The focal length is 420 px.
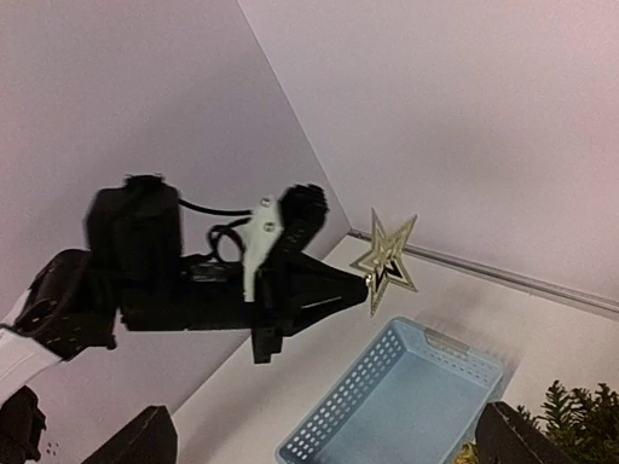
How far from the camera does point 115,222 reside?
0.270m

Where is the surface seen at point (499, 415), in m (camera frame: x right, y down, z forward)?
(0.043, 0.043, 0.082)

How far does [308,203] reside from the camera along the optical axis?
278 millimetres

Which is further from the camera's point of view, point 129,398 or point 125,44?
point 129,398

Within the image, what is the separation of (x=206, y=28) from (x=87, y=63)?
0.230 m

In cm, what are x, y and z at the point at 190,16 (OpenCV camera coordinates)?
(-21.9, -38.6, 66.0)

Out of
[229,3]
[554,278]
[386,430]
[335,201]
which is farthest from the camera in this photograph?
[335,201]

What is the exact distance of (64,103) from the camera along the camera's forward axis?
56.2cm

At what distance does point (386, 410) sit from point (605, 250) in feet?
1.393

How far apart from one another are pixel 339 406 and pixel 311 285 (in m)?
0.366

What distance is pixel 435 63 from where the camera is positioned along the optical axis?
531mm

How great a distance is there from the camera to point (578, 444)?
19.2cm

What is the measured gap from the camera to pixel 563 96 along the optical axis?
42.2 centimetres

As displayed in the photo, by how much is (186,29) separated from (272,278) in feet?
1.834

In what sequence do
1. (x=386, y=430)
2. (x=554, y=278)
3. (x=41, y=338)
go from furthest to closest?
(x=554, y=278) > (x=386, y=430) > (x=41, y=338)

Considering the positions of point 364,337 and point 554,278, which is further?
point 364,337

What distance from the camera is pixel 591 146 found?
17.21 inches

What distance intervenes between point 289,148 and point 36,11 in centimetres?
56.7

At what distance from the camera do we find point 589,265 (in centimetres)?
56.4

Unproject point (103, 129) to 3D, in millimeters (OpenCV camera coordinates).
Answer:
(-342, -166, 617)

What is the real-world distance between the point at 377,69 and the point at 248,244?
43.7cm

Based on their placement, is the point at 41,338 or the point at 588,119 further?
the point at 588,119

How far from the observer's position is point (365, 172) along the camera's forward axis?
32.98 inches
